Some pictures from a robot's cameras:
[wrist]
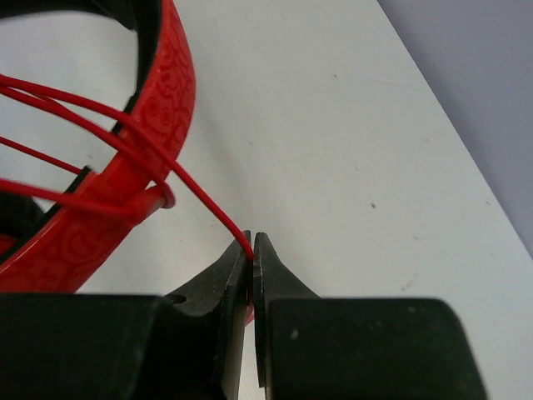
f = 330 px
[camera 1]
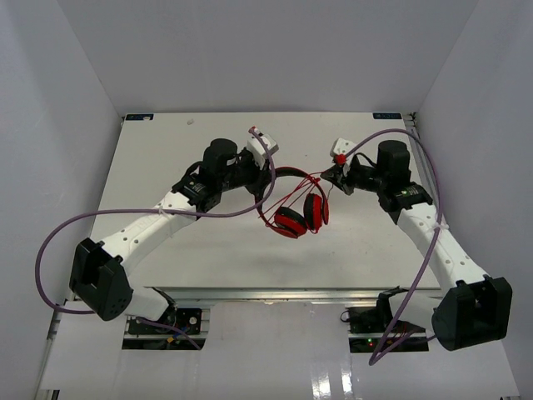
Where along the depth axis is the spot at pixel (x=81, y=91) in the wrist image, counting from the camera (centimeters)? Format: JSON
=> {"result_cm": 39.2}
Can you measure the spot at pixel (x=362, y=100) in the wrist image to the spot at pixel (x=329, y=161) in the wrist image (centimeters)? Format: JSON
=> {"result_cm": 12.8}
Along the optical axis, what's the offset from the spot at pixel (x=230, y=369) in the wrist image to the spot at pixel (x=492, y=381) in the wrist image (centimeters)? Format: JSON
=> {"result_cm": 33.4}
